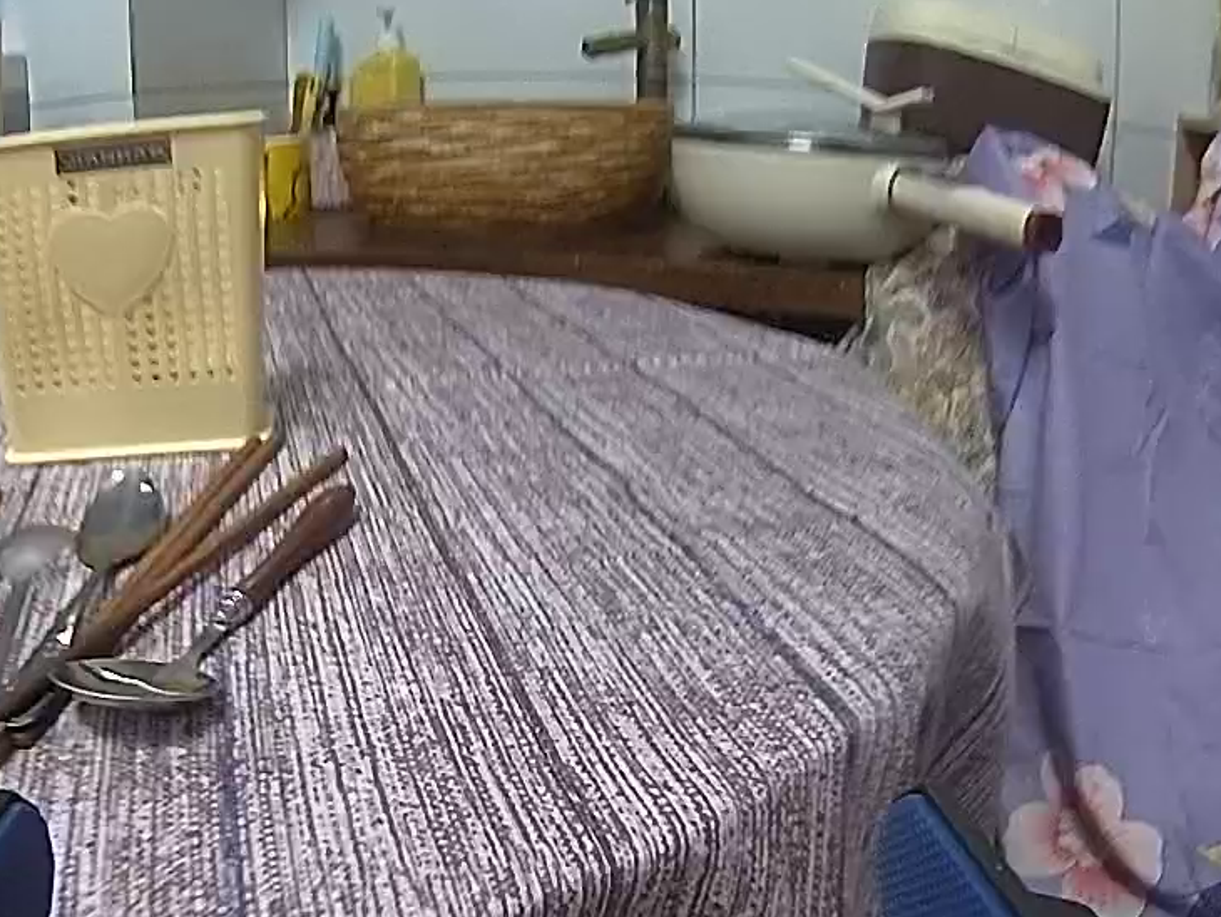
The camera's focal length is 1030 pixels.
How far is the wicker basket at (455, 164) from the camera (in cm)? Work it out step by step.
Physical size ≈ 12.3 cm
Edge pixels: (505, 102), (505, 225)
Apparent size = 225 − 102 = 123 px
Distance = focal length × physical size ÷ apparent size = 1030 × 12.3 ÷ 123 = 103.0 cm
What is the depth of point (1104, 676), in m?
0.700
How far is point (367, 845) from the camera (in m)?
0.227
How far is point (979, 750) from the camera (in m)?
0.348
